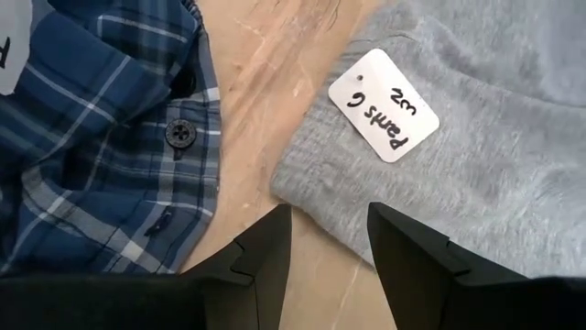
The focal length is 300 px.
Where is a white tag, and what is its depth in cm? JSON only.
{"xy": [375, 96], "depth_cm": 15.7}
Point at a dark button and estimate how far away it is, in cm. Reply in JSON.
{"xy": [179, 132], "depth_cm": 13.5}
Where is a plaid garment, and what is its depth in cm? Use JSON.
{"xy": [108, 195], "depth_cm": 10.4}
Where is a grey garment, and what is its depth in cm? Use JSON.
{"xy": [487, 182], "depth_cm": 14.7}
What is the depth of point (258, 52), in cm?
16.9
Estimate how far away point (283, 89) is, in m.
0.161
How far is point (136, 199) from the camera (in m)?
0.110
